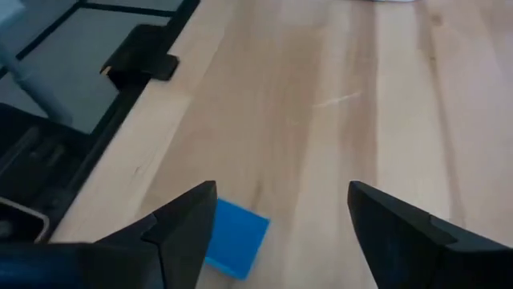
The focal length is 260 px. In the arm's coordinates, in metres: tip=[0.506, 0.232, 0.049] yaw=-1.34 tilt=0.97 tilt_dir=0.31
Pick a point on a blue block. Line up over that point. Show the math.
Blue block: at (236, 239)
Going straight down, the gripper lands at: (285, 226)
Offset right in the picture ~ -0.024 m
Offset up in the picture ~ -0.013 m
Picture right, in the arm's axes = (cos(yaw), sin(yaw)) = (cos(-1.34), sin(-1.34)) = (0.229, -0.973)
Picture up, in the arm's axes = (-sin(yaw), cos(yaw)) = (0.973, 0.229)
Move = offset right * picture right + offset up * picture up = -0.024 * (0.229, -0.973) + (-0.013) * (0.973, 0.229) = (-0.018, 0.020) m
Target = tip + move = (0.506, 0.232) + (-0.018, 0.020) = (0.488, 0.252) m
Length of the move = sqrt((-0.018)**2 + 0.020**2) = 0.027 m
Lined up before the move (within 0.02 m)? 0.027 >= 0.02, so no
